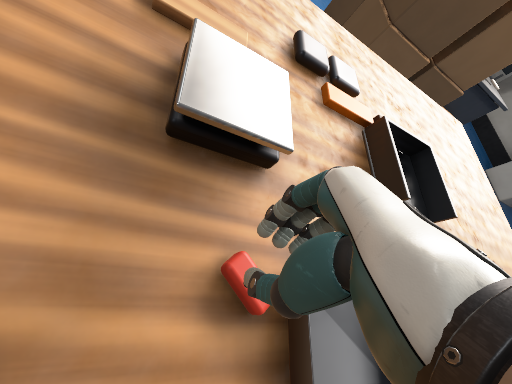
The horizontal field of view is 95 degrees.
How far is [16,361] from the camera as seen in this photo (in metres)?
0.147

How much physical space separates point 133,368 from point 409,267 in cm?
20.4

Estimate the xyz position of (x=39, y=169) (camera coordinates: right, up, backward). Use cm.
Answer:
(-17.4, 1.8, -18.9)

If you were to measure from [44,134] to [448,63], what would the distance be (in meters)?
2.984

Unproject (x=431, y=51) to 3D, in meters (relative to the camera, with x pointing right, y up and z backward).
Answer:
(1.537, 1.230, -2.061)

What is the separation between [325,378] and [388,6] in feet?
8.591

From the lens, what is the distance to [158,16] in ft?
1.053

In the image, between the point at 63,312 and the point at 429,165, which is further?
the point at 429,165

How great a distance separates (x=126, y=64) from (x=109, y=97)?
0.054 meters

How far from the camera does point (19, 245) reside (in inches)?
6.58

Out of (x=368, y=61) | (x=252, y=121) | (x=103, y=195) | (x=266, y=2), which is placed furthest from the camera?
(x=368, y=61)

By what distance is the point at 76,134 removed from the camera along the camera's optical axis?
213 mm

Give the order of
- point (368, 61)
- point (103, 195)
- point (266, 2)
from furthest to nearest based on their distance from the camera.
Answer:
point (368, 61), point (266, 2), point (103, 195)

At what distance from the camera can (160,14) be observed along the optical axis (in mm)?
324

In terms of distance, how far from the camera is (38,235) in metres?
0.174

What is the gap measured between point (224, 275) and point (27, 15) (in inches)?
12.51

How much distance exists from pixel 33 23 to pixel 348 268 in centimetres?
34.7

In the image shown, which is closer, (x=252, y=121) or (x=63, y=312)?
(x=63, y=312)

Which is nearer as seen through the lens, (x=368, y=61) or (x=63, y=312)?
(x=63, y=312)

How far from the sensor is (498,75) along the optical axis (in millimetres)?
4451

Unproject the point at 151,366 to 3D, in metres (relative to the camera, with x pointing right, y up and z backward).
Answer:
(-0.080, -0.134, -0.181)

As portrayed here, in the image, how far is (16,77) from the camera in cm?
20.5

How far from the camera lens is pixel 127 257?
199 mm
